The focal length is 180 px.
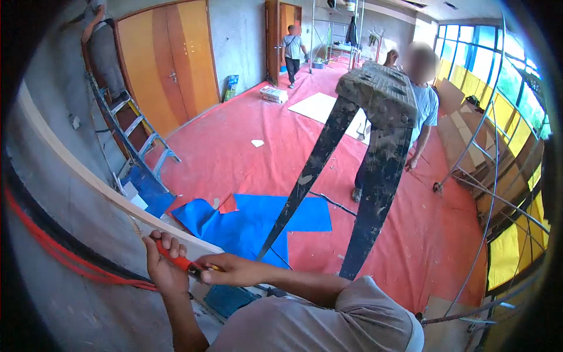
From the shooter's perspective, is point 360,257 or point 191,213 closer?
point 360,257

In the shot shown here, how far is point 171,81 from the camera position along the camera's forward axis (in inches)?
86.16

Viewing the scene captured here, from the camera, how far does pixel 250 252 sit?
1418 mm

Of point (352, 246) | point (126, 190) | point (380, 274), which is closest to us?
point (352, 246)

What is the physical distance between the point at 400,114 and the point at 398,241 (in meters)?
1.785

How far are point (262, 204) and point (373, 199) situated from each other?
1505mm

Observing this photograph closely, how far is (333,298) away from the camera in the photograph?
1.122 ft

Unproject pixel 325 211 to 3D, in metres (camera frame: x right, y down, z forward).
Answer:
(0.445, 0.333, 1.756)

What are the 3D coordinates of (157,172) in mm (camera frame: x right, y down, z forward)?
(-1416, -67, 1717)

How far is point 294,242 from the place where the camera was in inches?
60.94

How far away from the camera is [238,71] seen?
3230 millimetres

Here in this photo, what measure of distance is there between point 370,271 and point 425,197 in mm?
1402

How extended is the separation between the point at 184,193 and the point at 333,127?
6.623 ft

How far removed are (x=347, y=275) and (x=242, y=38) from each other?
13.633 feet

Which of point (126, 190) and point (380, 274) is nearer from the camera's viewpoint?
point (380, 274)

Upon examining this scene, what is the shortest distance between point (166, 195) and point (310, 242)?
5.600ft

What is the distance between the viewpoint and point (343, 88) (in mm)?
256

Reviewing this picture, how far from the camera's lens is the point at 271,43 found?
320.7 centimetres

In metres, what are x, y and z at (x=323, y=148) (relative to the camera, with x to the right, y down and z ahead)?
(0.088, -0.061, 0.360)

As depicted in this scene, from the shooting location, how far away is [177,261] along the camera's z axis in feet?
0.901

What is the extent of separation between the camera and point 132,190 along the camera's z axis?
1.617m

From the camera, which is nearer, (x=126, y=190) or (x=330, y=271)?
(x=330, y=271)

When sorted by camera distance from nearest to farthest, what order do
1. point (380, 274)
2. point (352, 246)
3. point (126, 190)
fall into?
1. point (352, 246)
2. point (380, 274)
3. point (126, 190)
